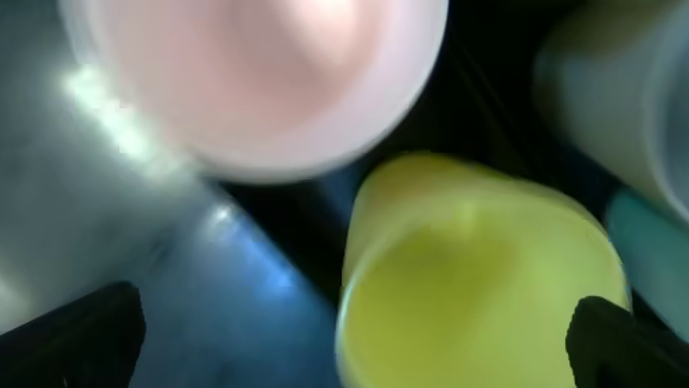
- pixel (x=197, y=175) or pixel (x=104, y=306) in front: pixel (x=104, y=306)
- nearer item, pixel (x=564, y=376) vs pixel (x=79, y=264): pixel (x=564, y=376)
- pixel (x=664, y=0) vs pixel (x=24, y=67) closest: pixel (x=664, y=0)
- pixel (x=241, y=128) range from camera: 4in
